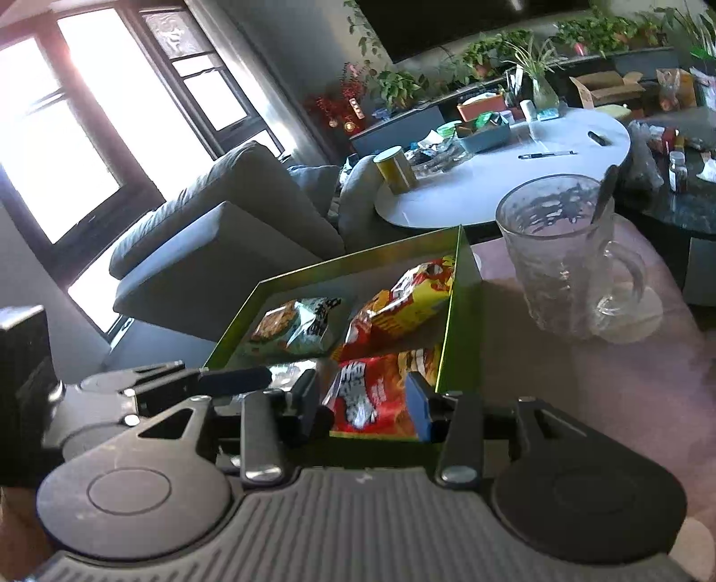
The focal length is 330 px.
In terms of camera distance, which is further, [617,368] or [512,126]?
[512,126]

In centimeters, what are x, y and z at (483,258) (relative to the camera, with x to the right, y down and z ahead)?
(13.4, -4.2, 34.5)

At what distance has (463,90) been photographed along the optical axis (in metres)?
1.77

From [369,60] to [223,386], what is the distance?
244.6cm

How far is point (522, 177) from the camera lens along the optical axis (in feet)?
2.06

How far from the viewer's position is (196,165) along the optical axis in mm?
1582

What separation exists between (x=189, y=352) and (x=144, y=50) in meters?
1.77

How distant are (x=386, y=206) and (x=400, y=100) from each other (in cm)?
151.7

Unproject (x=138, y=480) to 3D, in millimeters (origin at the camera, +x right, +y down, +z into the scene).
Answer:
(-42, 34, 45)

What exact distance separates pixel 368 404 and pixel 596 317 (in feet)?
0.61

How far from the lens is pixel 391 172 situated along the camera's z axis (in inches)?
33.46

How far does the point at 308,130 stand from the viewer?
2.08 metres

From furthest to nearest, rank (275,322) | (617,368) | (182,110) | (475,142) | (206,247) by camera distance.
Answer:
(182,110) → (475,142) → (206,247) → (275,322) → (617,368)

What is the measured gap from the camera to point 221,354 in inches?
14.03

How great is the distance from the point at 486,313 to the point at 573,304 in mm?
94

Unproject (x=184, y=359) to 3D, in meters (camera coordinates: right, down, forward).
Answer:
(-0.710, 0.249, 1.180)

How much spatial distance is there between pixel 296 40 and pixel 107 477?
2.70m

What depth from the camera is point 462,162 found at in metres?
0.84

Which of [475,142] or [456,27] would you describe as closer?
[475,142]

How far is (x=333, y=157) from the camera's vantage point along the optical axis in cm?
224.2

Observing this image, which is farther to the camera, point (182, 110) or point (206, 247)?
point (182, 110)

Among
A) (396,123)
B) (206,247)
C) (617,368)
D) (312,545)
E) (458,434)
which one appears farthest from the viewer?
(396,123)

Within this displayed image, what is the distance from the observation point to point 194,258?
0.53m
